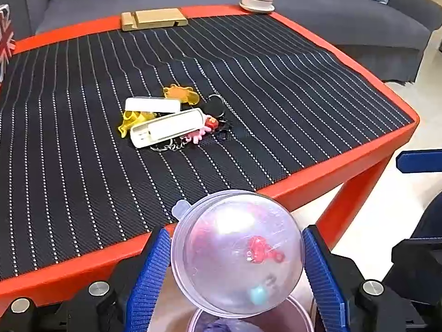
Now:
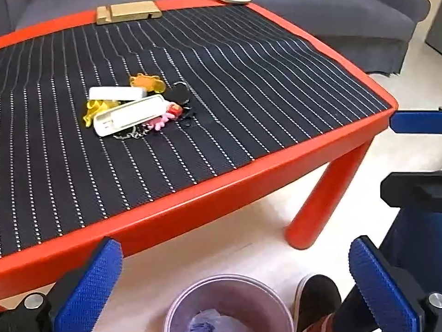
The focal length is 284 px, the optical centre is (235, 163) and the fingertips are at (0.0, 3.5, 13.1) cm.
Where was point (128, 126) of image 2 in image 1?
[166, 138]
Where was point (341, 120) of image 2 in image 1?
[368, 135]
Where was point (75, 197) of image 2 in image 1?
[115, 210]
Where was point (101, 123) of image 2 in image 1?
[137, 135]
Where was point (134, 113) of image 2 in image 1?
[172, 126]
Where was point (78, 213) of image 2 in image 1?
[119, 226]
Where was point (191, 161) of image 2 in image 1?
[231, 175]
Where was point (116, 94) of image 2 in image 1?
[153, 106]
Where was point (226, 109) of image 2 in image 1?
[260, 123]
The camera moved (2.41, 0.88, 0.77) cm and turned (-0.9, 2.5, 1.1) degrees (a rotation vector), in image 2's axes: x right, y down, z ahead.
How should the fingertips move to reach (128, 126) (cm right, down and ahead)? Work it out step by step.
In image 1: (166, 138)
Lens distortion: too large to triangulate
Estimated depth ≈ 25.8 cm
Right of the camera ≈ -10.3 cm
Down from the camera ≈ -3.6 cm
From the fingertips = (right, down, depth) - fingertips = (-10.3, -3.6, 25.8) - (0.0, 3.5, 13.1) = (-10.3, -7.1, 12.7) cm
Between the fingers? no
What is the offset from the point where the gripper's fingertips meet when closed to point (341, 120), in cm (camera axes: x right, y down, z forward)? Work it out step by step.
In image 1: (368, 135)
Lens distortion: too large to triangulate
Estimated depth ≈ 33.9 cm
Right of the camera ≈ 13.4 cm
Down from the camera ≈ -5.4 cm
From the fingertips = (right, down, depth) - fingertips = (13.4, -5.4, 33.9) - (0.0, 3.5, 13.1) = (13.4, -8.9, 20.8) cm
Between the fingers? no
